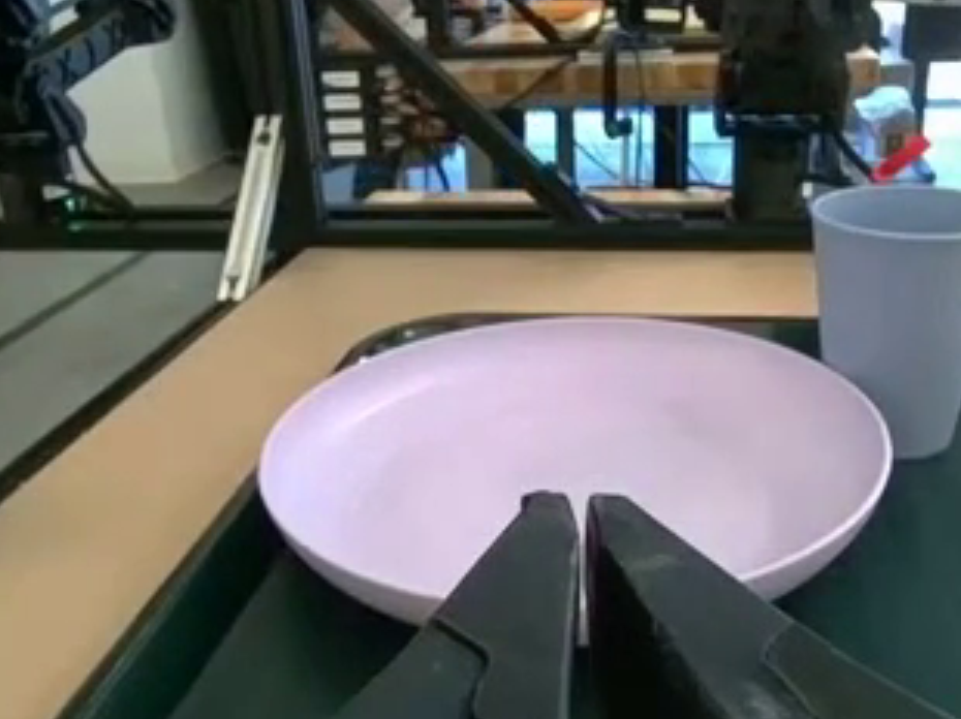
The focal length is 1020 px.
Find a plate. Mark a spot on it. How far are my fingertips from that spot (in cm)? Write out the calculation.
Where the fingertips would meet: at (602, 549), depth ≈ 10.9 cm
Plate: at (671, 413), depth ≈ 46.9 cm
Ahead = object depth - fingertip depth = 46.9 - 10.9 = 36.0 cm
Right of the fingertips ≈ 6.6 cm
Down from the fingertips ≈ -0.1 cm
Total distance = sqrt(ahead^2 + right^2 + down^2) = sqrt(36.0^2 + 6.6^2 + (-0.1)^2) = 36.6 cm
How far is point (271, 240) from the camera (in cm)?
79.6
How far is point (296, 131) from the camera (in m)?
0.782
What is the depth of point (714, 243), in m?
0.742
